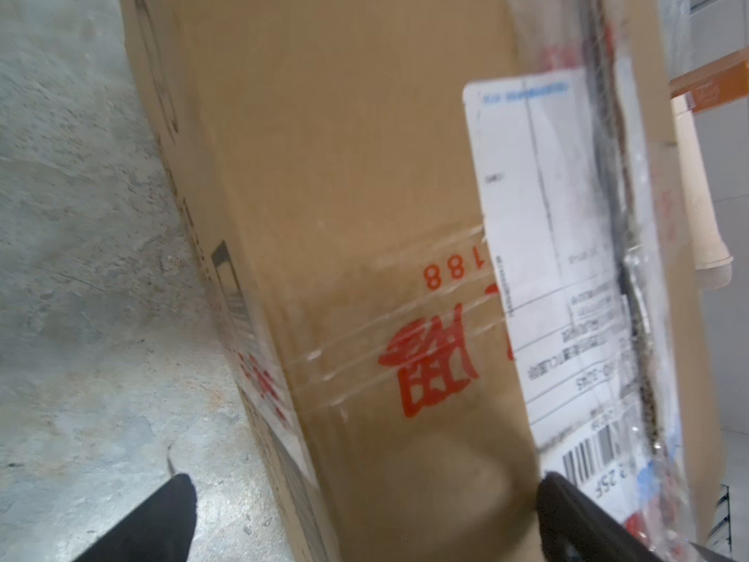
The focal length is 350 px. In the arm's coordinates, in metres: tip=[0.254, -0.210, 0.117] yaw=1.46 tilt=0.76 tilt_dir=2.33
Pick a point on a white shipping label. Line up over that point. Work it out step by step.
White shipping label: pixel (528, 114)
Where the gripper would land: (361, 494)
Gap right in the image ≈ 0.030 m
Gap up in the image ≈ 0.092 m
Image right, in the arm's axes = (cos(yaw), sin(yaw)) = (cos(1.46), sin(1.46)) = (0.111, 0.994)
Image up, in the arm's axes = (-sin(yaw), cos(yaw)) = (-0.994, 0.111)
Move = gap right × image right + gap up × image up = 0.030 × (0.111, 0.994) + 0.092 × (-0.994, 0.111) = (-0.088, 0.040) m
New position = tip + move = (0.254, -0.210) + (-0.088, 0.040) = (0.166, -0.170) m
Length of the move = √((-0.088)² + 0.040²) = 0.097 m
Lined up before the move (within 0.02 m)? 0.097 ≥ 0.02, so no
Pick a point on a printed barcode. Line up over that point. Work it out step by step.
Printed barcode: pixel (599, 449)
Where the gripper would land: (361, 494)
Gap right in the image ≈ 0.067 m
Gap up in the image ≈ 0.007 m
Image right, in the arm's axes = (cos(yaw), sin(yaw)) = (cos(1.46), sin(1.46)) = (0.111, 0.994)
Image up, in the arm's axes = (-sin(yaw), cos(yaw)) = (-0.994, 0.111)
Move = gap right × image right + gap up × image up = 0.067 × (0.111, 0.994) + 0.007 × (-0.994, 0.111) = (0.000, 0.067) m
New position = tip + move = (0.254, -0.210) + (0.000, 0.067) = (0.254, -0.143) m
Length of the move = √(0.000² + 0.067²) = 0.067 m
Lined up before the move (within 0.02 m)? 0.067 ≥ 0.02, so no
